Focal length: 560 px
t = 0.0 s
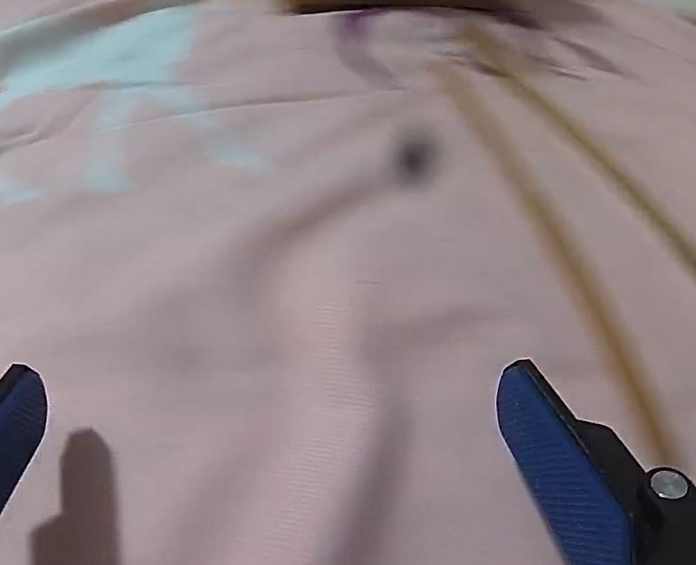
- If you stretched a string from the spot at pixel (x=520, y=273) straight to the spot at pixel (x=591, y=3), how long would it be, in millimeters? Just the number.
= 315
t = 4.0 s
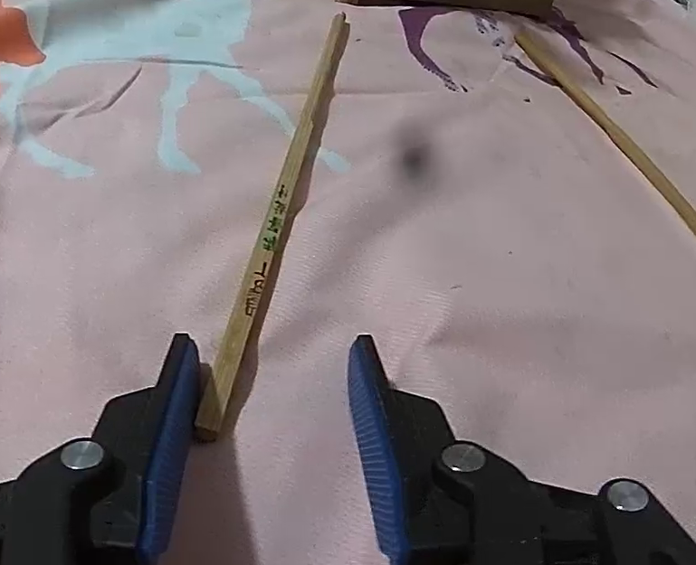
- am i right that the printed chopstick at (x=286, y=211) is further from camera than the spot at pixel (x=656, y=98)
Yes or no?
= no
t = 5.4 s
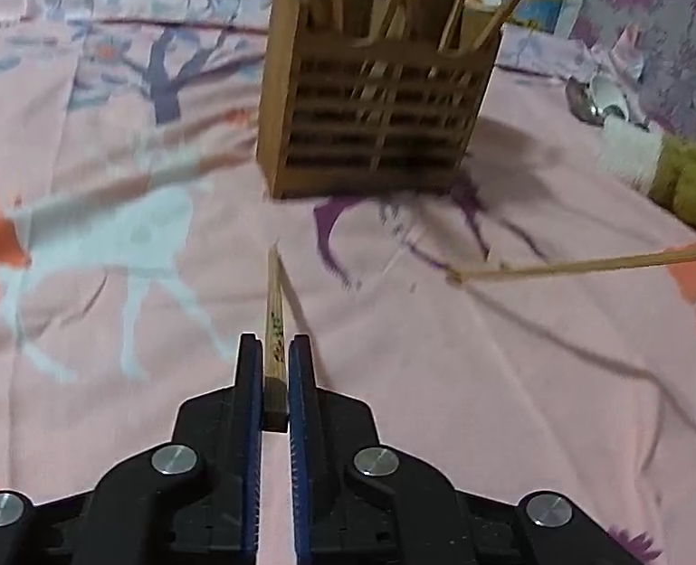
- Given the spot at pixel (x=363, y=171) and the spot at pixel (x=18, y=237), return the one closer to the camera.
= spot at pixel (x=18, y=237)
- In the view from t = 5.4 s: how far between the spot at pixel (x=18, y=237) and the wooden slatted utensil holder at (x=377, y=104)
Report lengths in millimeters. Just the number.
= 237
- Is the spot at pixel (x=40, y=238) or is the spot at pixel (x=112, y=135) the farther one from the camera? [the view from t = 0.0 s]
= spot at pixel (x=112, y=135)
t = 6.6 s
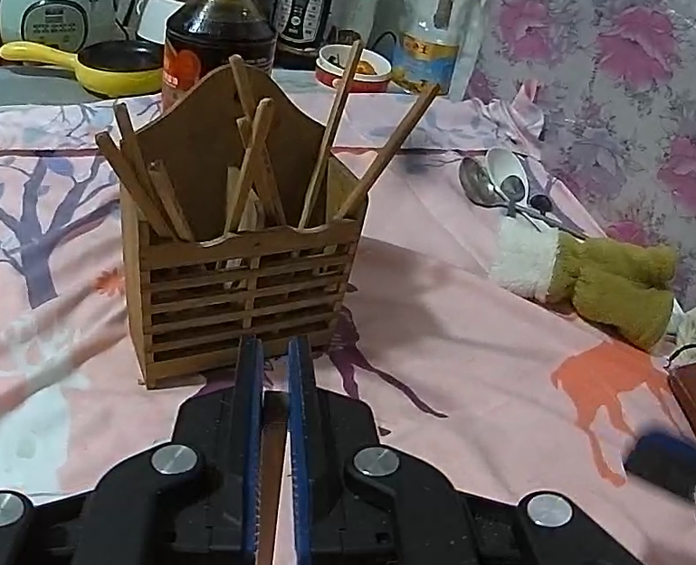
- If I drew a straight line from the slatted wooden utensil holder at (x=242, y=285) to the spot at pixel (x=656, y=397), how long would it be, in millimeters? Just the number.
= 375
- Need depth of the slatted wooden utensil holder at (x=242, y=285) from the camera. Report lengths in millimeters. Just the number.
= 345
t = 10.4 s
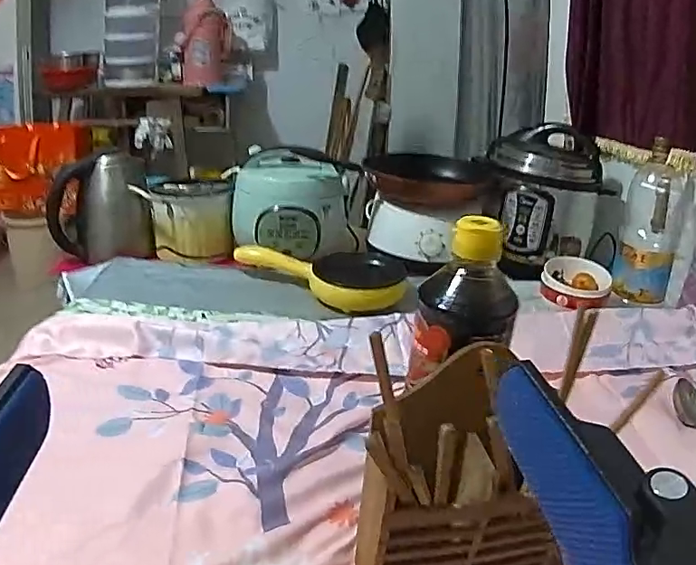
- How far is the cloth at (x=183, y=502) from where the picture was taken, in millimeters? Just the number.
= 450
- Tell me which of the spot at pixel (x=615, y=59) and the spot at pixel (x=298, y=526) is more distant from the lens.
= spot at pixel (x=615, y=59)
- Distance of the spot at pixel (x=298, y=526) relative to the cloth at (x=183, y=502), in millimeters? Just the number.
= 103
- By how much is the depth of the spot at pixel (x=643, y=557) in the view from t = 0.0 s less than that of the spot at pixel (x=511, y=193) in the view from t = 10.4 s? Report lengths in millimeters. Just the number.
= 957
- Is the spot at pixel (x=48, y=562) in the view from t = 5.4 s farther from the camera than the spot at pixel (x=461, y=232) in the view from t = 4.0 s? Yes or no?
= no
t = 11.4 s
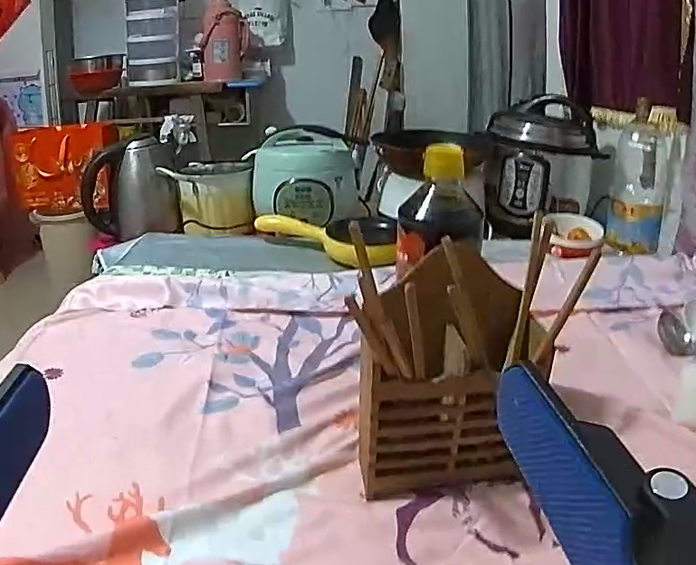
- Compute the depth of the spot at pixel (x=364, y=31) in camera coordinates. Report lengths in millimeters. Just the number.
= 2425
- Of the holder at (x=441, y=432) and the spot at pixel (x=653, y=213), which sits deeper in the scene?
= spot at pixel (x=653, y=213)
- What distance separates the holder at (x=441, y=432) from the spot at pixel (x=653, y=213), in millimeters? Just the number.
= 685
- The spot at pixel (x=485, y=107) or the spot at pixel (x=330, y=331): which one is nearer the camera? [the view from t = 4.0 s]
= spot at pixel (x=330, y=331)
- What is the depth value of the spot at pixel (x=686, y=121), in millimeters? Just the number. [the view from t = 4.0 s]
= 261
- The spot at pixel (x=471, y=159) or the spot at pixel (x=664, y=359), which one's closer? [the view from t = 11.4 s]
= spot at pixel (x=664, y=359)
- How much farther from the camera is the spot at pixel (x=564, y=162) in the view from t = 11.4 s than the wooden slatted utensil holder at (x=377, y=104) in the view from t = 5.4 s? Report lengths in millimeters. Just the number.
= 717
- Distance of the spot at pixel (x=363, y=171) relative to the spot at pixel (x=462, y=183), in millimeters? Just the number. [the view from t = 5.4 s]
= 95
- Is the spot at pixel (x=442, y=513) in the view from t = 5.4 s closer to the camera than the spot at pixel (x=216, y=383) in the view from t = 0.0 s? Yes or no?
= yes
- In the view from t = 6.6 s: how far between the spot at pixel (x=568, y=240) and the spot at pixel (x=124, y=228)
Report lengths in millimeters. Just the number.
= 385
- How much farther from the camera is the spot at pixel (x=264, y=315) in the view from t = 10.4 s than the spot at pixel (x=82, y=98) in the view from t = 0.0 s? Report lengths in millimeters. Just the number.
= 594
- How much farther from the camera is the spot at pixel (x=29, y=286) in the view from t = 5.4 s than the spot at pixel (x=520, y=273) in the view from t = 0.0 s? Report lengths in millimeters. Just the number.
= 85
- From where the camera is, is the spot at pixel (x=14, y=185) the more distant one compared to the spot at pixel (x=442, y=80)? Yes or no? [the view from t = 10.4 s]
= no
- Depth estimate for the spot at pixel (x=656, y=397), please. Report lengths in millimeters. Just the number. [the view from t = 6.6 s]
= 442
